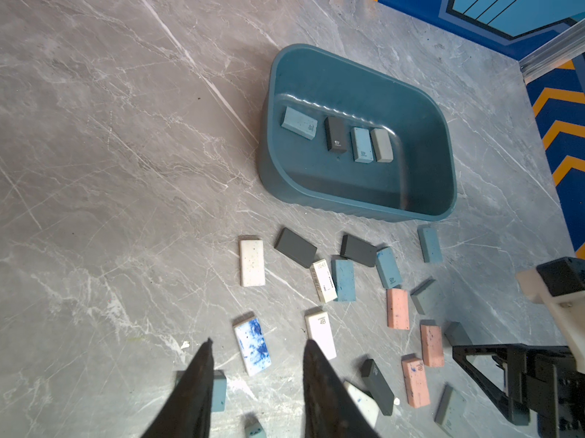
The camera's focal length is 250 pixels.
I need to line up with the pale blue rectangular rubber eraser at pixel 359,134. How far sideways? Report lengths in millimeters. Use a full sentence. The lateral offset of the pale blue rectangular rubber eraser at pixel 359,134 from the gripper fingertips is 136 mm right.
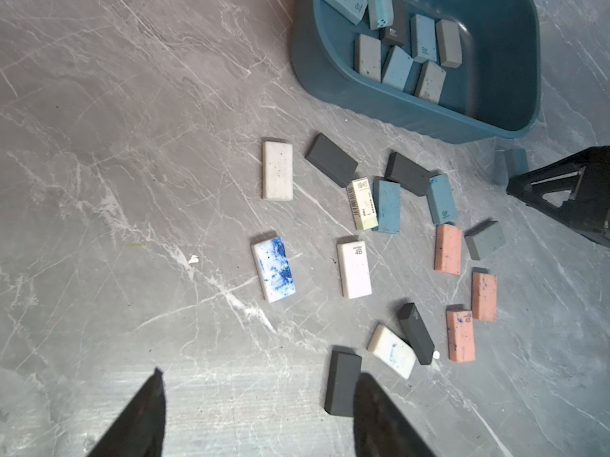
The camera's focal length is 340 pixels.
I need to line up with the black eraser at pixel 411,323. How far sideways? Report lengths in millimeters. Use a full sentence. The lateral offset of the black eraser at pixel 411,323 from the gripper fingertips is 131 mm right.
